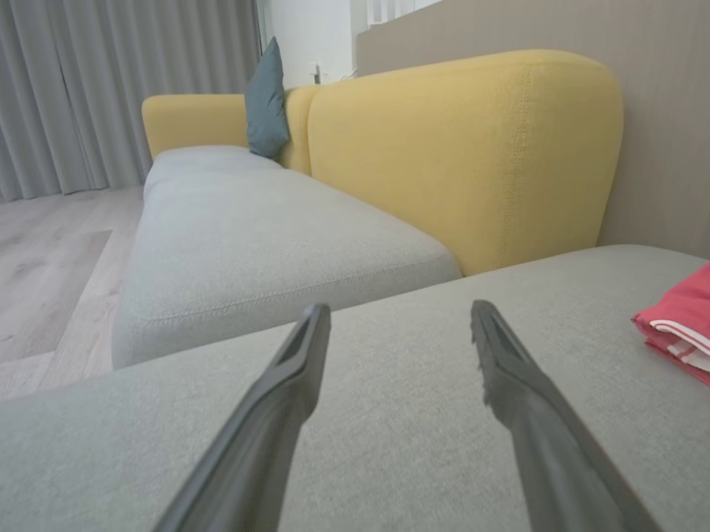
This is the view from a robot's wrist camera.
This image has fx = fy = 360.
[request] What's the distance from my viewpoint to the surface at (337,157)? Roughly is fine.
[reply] The depth is 1.3 m.
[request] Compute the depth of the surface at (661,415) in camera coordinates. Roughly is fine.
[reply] Approximately 0.2 m.
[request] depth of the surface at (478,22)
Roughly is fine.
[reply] It's roughly 1.0 m from the lens.
